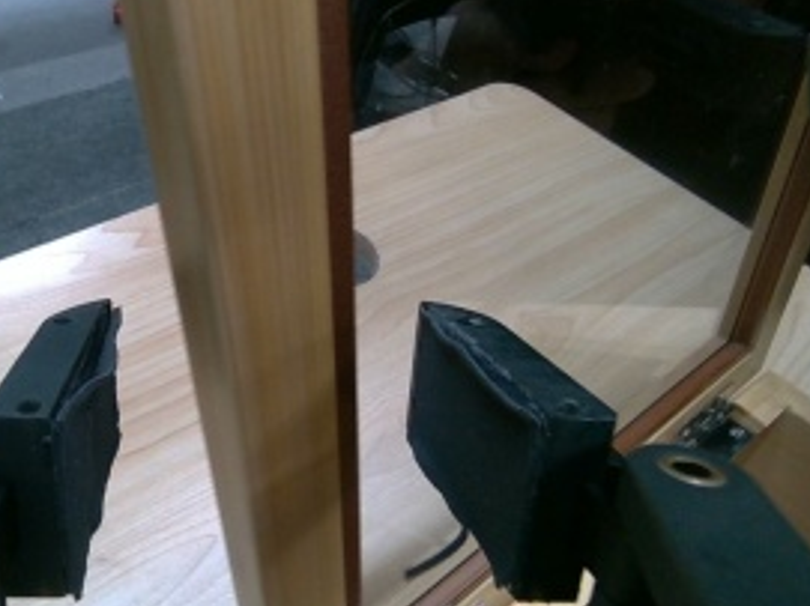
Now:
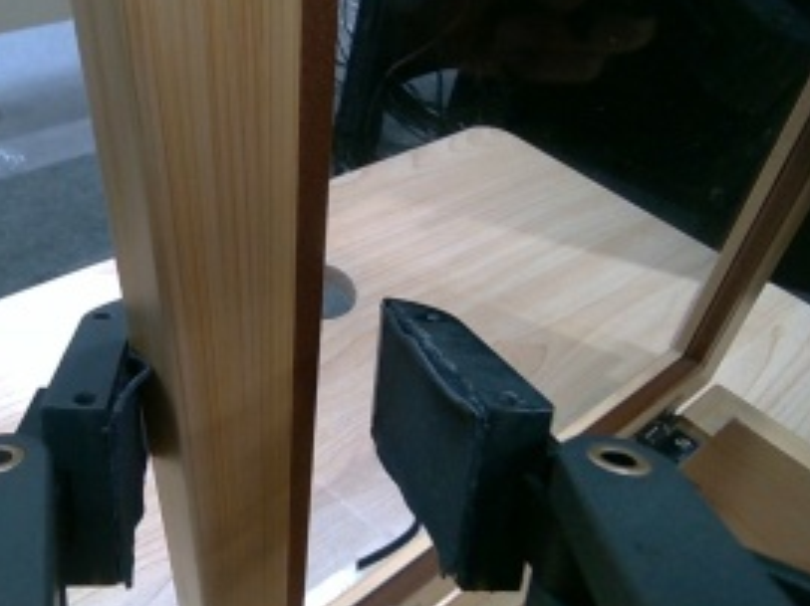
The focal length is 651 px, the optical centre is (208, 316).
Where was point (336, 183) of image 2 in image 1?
[356, 139]
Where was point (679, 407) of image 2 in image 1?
[732, 395]
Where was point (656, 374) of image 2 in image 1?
[703, 360]
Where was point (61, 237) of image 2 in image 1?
[42, 181]
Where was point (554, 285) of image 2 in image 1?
[578, 254]
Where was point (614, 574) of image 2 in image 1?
on the gripper
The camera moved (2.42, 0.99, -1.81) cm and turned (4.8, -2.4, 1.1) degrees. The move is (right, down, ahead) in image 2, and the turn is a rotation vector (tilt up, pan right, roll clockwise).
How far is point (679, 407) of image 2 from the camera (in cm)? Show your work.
In image 1: (732, 395)
Lens distortion: small
With the camera's turn undone = (732, 395) rotated by (-4.8, 2.4, -1.1) degrees = (788, 444)
Parallax in x = 788 - 679 = 109 px
Pixels from centre = 788 - 208 = 580 px
Depth = (focal length × move right - pixels from centre × move ahead) / parallax = (651 × 2.42 - 580 × (-1.81)) / 109 = (1575.42 - (-1049.8)) / 109 = 2625.22 / 109 = 24.1 cm
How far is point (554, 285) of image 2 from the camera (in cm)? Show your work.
In image 1: (578, 254)
Lens distortion: small
With the camera's turn undone = (578, 254) rotated by (-4.8, 2.4, -1.1) degrees = (612, 300)
Parallax in x = 612 - 554 = 58 px
Pixels from centre = 612 - 208 = 404 px
Depth = (focal length × move right - pixels from centre × move ahead) / parallax = (651 × 2.42 - 404 × (-1.81)) / 58 = (1575.42 - (-731.24)) / 58 = 2306.66 / 58 = 39.8 cm
